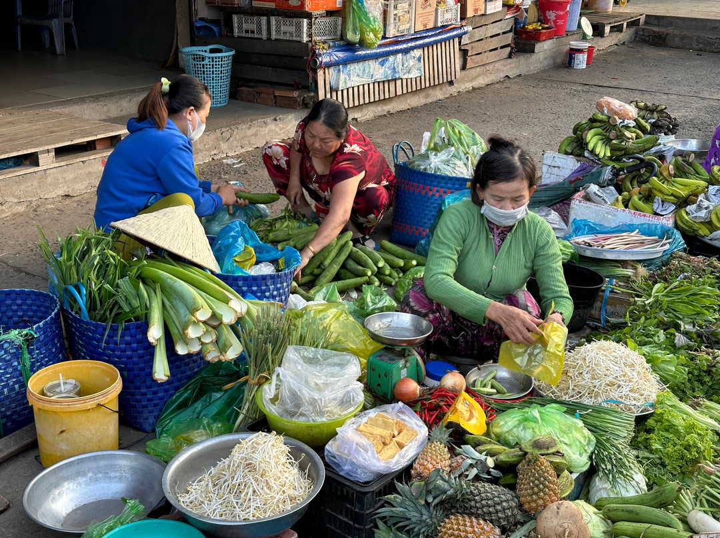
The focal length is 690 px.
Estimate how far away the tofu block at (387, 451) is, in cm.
240.4
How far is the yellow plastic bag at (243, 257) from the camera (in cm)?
359.8
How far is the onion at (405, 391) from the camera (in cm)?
278.1
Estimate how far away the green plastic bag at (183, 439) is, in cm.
285.9
